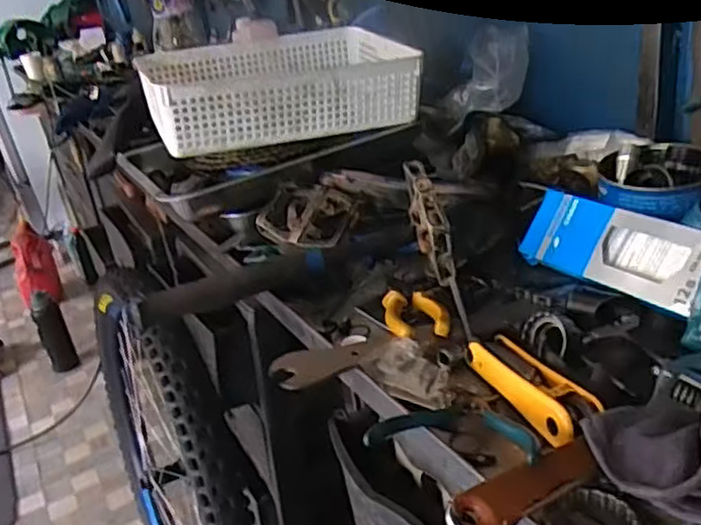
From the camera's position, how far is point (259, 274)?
2.127 feet

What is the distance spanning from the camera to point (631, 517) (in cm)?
36.9

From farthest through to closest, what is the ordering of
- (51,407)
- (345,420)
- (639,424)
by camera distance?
(51,407) → (345,420) → (639,424)

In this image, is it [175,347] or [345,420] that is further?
[175,347]

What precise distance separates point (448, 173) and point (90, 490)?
4.345 feet

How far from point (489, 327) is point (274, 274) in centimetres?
21.8

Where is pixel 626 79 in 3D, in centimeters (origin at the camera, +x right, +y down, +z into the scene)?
(31.5, -20.9, 77.5)

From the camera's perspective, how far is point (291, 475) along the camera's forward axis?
98.2 cm

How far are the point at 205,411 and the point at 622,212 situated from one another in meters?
0.570

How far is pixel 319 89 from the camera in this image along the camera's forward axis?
777 mm

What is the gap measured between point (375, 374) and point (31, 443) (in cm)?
164.8

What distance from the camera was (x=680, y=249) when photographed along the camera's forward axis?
1.761ft

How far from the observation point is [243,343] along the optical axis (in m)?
0.902

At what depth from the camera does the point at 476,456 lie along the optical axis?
1.460ft

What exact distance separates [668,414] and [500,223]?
13.09 inches

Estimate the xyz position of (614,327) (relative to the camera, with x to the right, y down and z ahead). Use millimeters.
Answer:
(208, 51, 534)

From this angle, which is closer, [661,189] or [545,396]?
[545,396]

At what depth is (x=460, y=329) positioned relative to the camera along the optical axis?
54.9cm

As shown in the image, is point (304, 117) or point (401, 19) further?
point (401, 19)

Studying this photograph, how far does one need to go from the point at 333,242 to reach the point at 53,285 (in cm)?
210.6

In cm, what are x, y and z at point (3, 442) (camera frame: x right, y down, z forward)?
(-95.0, 49.3, 186.0)

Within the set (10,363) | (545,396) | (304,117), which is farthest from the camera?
(10,363)

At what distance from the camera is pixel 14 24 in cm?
244.5
